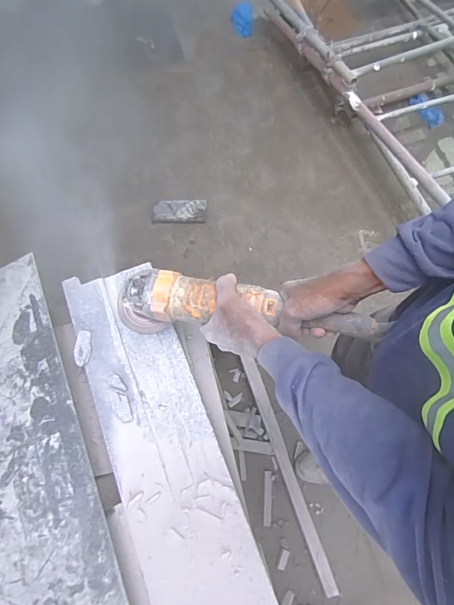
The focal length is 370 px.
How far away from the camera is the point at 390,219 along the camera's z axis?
1582 millimetres

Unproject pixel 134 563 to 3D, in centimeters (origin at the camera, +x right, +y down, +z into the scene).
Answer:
(-12.3, 34.8, 49.0)

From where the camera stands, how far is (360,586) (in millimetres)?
1112

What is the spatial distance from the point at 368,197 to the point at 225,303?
136.3 centimetres

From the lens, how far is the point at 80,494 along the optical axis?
0.498 meters

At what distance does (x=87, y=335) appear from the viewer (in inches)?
23.42

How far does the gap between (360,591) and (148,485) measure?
3.263ft

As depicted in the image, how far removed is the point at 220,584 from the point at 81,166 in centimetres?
169.5

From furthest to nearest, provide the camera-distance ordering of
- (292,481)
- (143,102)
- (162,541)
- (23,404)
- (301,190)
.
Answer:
(143,102) → (301,190) → (292,481) → (23,404) → (162,541)

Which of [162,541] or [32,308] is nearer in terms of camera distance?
[162,541]

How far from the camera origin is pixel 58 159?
168.9cm

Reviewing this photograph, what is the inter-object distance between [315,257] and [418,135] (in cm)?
99.4

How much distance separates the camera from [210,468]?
529 mm

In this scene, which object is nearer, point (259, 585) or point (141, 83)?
point (259, 585)

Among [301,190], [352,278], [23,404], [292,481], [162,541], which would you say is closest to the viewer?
[352,278]

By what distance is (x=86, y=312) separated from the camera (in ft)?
2.006

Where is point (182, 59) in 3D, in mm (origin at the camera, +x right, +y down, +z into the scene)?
(-234, -1291, 1957)

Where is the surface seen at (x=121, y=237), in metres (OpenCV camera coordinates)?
(-0.439, -0.270, 1.539)

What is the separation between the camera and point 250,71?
1990 millimetres

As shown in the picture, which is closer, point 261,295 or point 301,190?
point 261,295

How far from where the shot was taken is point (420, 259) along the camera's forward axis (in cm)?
40.3

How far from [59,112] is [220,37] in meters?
0.963

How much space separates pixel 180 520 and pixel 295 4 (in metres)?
2.075
